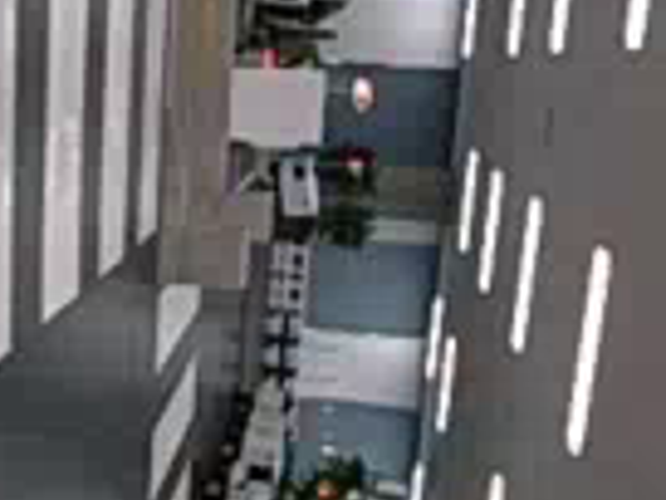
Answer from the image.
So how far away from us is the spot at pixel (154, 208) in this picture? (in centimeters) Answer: 631.7 cm.
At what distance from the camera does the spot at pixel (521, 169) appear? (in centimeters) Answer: 958.9 cm.
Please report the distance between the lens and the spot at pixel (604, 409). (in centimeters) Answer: 613.4 cm.
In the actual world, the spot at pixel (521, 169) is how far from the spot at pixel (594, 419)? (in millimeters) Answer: 3654 mm.
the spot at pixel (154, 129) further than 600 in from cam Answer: No.
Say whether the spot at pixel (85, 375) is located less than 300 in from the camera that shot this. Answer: Yes.
